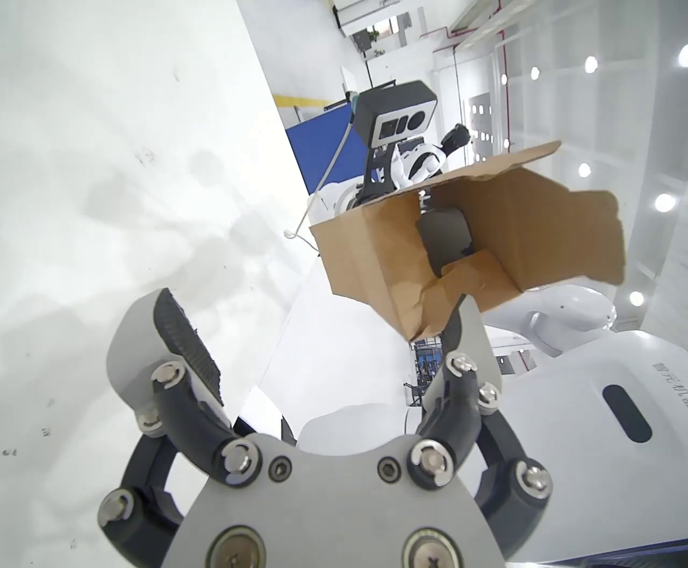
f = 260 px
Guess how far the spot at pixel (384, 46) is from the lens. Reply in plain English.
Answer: Roughly 5.506 m from the viewpoint.
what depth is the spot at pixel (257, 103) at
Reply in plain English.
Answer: 0.482 m or so.
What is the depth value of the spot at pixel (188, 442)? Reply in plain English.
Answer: About 0.064 m from the camera.
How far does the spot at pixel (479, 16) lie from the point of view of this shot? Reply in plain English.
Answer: It's about 5.106 m away.
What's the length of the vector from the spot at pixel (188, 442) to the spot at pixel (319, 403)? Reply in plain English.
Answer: Looks like 2.142 m.
